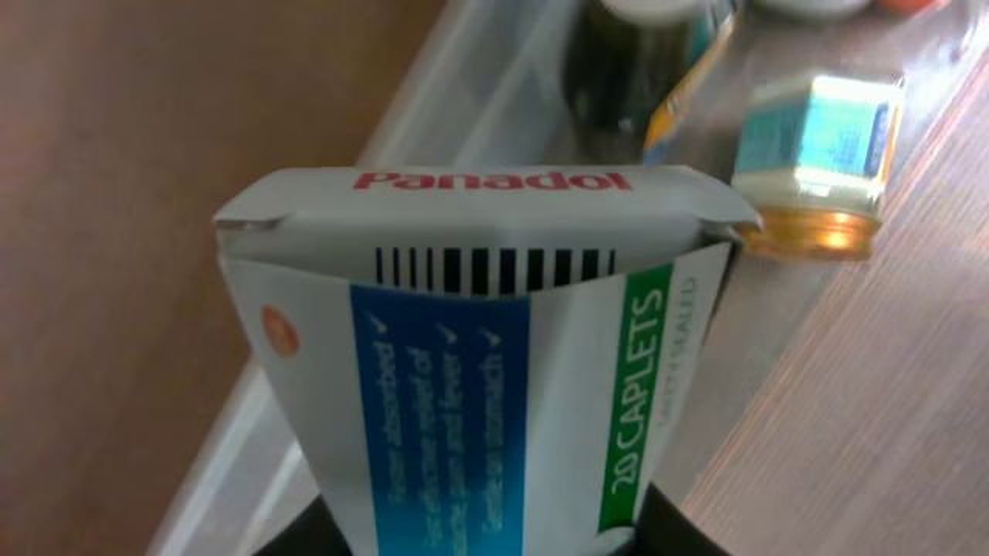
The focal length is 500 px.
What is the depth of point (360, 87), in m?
0.215
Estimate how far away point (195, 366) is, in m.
0.229
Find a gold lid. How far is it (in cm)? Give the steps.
Position in the image: (805, 232)
Edges: (807, 259), (809, 210)
Apparent size = sqrt((809 - 807)**2 + (259 - 210)**2) = 49 px
Real size ~ 1.5 cm
Distance from the camera = focal length * real size / apparent size = 500 * 1.5 / 49 = 15.3 cm
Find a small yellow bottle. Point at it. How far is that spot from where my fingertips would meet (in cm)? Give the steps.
Where the fingertips would meet: pixel (491, 457), depth ~ 9.5 cm
Small yellow bottle: pixel (822, 122), depth ~ 13.9 cm
Forward = object depth - fingertip depth = 13.9 - 9.5 = 4.4 cm
Right of the fingertips ~ 9.2 cm
Down from the fingertips ~ -7.8 cm
Distance = sqrt(forward**2 + right**2 + down**2) = sqrt(4.4**2 + 9.2**2 + (-7.8)**2) = 12.8 cm
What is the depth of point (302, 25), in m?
0.222
